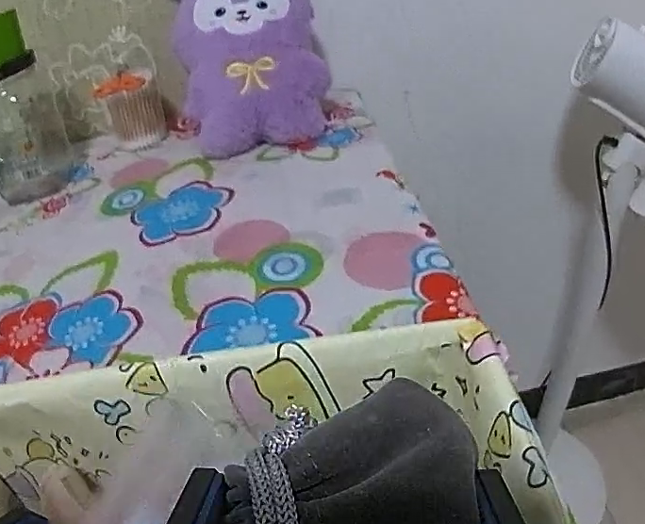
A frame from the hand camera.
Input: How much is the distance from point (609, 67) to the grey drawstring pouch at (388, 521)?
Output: ~552 mm
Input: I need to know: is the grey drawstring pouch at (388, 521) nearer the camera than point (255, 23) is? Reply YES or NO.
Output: YES
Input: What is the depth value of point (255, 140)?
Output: ~525 mm
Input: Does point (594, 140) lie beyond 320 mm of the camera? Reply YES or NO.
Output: YES
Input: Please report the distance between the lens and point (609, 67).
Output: ~509 mm
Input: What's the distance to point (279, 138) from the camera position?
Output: ~522 mm
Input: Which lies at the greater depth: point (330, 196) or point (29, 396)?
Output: point (330, 196)
